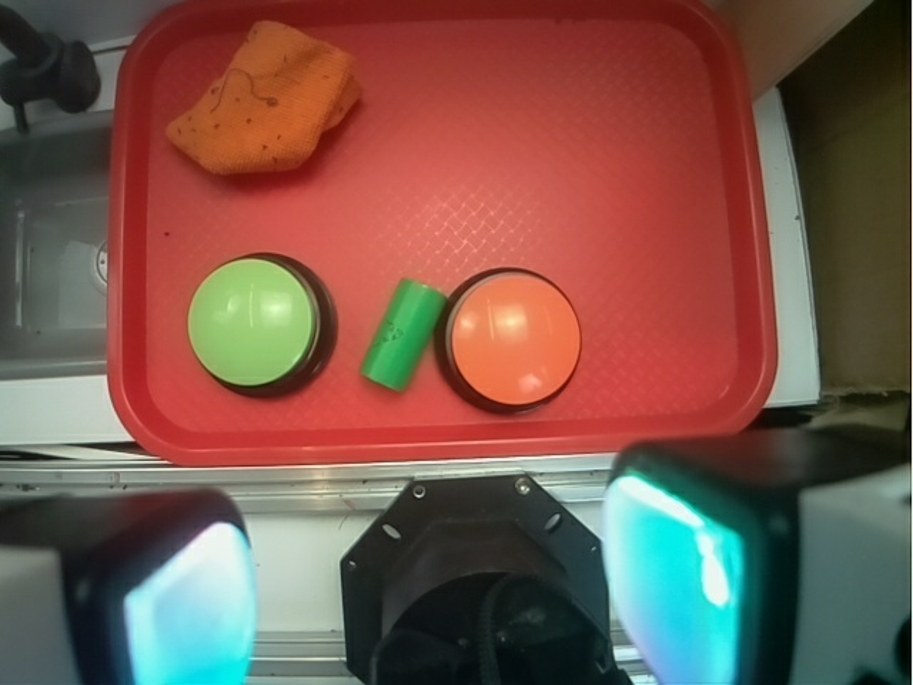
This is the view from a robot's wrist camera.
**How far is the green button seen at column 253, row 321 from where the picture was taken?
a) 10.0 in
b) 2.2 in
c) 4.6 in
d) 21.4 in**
a

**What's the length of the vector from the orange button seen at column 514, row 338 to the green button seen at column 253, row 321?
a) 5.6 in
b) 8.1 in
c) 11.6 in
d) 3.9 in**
a

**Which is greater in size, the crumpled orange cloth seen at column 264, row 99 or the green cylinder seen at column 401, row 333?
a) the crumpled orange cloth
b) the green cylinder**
a

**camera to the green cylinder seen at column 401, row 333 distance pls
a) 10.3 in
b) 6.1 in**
a

